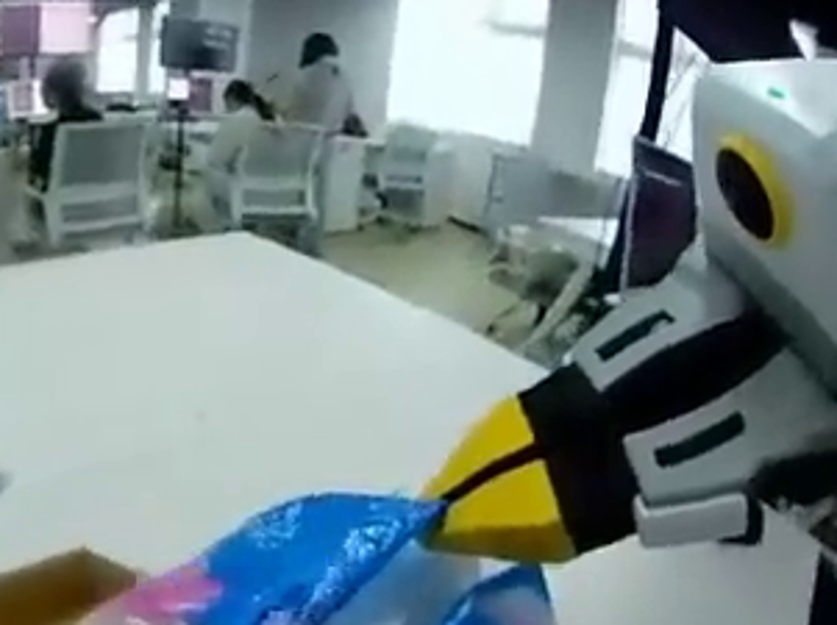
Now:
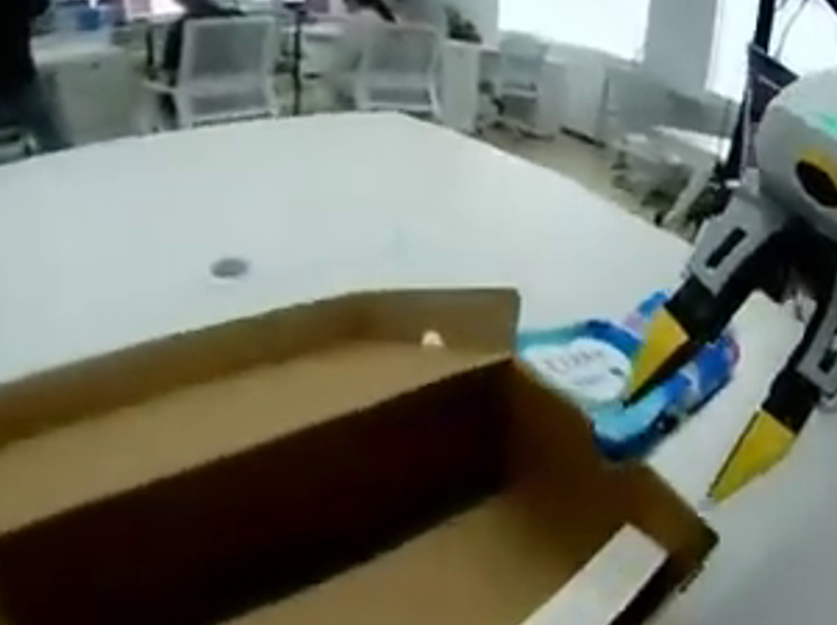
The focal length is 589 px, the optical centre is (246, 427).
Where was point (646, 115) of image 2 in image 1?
[531, 202]
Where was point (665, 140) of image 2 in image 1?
[548, 230]
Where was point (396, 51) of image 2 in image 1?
[274, 151]
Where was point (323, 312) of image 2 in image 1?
[43, 579]
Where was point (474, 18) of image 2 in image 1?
[361, 110]
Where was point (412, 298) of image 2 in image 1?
[128, 580]
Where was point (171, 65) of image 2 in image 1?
[42, 171]
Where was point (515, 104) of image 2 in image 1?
[399, 197]
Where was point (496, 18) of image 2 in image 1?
[384, 109]
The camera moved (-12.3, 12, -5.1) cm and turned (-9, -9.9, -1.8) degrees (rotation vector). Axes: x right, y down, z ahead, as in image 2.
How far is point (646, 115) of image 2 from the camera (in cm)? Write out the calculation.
Match in image 1: (531, 202)
Lens distortion: too large to triangulate
Depth ≈ 326.2 cm
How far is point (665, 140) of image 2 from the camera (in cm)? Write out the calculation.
Match in image 1: (548, 230)
Lens distortion: too large to triangulate
Depth ≈ 174.8 cm
